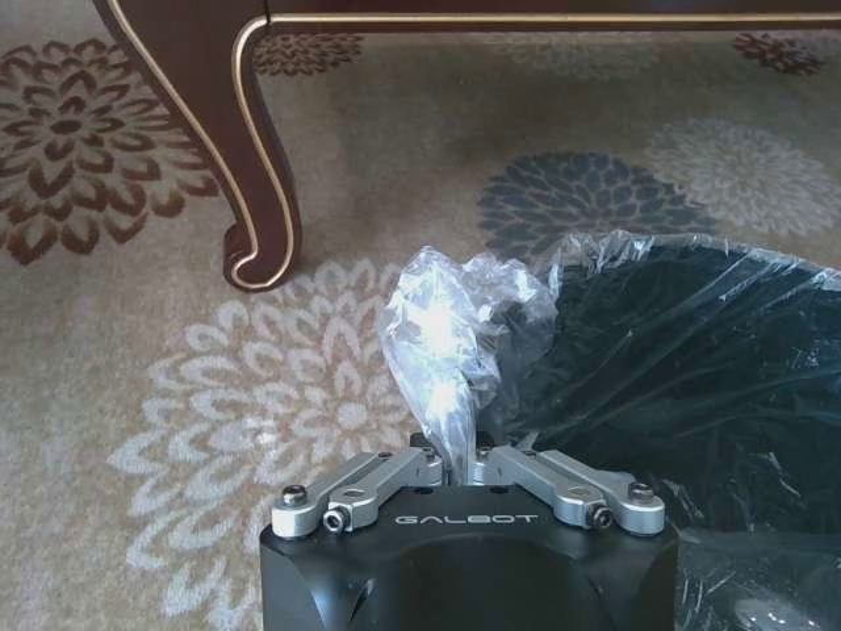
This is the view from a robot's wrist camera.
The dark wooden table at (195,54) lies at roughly 0.411 meters from the camera.
